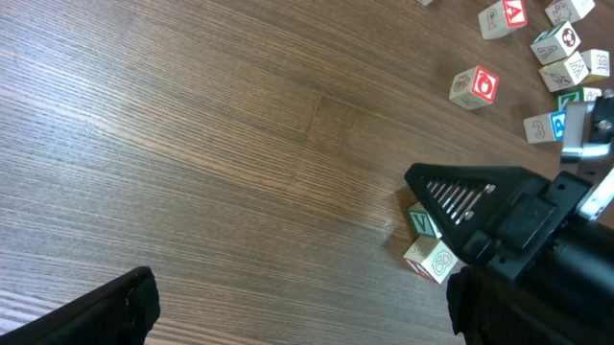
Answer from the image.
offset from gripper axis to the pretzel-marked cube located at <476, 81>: 7 in right, then 1 in up
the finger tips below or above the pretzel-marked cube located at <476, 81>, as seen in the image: below
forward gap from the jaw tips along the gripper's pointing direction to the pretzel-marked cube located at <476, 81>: 10 in
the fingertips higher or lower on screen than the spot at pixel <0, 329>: higher
